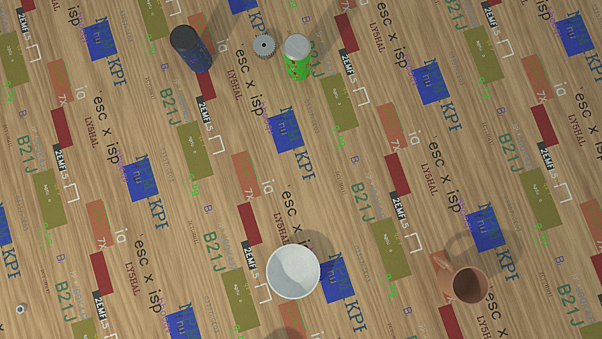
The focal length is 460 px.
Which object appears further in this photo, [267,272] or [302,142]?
[302,142]

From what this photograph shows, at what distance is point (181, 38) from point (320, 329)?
2.059ft

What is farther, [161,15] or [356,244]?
[161,15]

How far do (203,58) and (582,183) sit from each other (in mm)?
813

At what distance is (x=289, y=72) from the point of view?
93.7 cm

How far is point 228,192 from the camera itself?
957 mm

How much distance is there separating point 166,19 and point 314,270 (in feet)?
2.054

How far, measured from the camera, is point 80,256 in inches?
37.45

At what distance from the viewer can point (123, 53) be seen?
997 mm

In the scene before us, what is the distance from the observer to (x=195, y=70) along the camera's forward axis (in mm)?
965

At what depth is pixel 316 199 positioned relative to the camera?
949 mm

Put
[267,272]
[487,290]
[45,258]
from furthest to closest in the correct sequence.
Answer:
[45,258] > [267,272] > [487,290]

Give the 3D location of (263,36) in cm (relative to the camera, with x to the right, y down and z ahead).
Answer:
(-7.9, -28.1, 96.9)

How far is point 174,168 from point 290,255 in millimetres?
305

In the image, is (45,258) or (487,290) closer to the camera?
(487,290)

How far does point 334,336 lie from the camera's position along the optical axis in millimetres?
918

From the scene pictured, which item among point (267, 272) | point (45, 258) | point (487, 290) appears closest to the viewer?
point (487, 290)

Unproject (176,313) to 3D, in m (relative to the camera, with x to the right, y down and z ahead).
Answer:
(-0.254, 0.292, 0.933)

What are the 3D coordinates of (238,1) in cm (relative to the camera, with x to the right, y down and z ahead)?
(-13.6, -36.9, 100.3)

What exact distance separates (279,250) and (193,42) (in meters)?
0.431

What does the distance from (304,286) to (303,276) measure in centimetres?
2.3

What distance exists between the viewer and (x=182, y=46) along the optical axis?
855 mm

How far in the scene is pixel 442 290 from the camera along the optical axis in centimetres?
91.6
